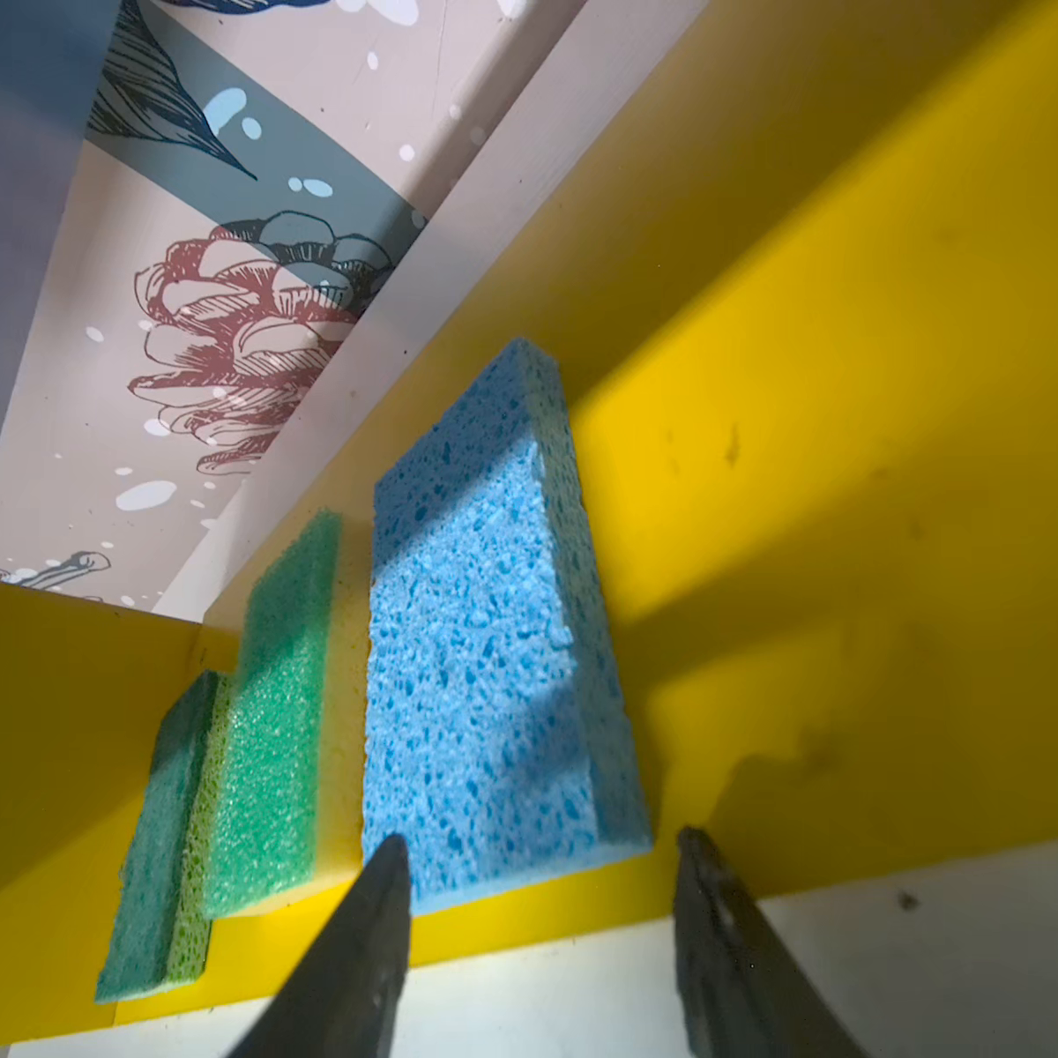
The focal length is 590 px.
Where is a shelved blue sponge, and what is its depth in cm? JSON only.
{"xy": [504, 784], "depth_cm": 11.0}
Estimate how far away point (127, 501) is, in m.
0.54
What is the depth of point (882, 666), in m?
0.09
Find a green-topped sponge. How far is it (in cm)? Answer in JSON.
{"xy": [157, 953], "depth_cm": 22.0}
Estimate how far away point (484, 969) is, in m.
0.14
